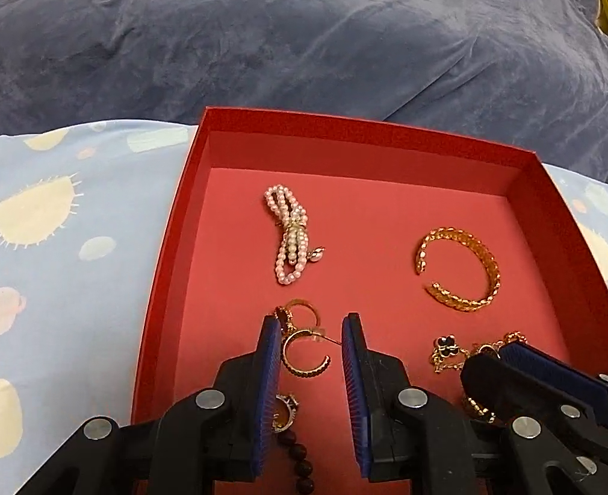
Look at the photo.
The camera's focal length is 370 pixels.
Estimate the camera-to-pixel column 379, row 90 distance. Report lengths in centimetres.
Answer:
65.9
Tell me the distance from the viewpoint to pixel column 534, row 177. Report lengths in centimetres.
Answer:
23.7
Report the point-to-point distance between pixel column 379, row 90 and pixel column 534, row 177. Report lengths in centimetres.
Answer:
49.0
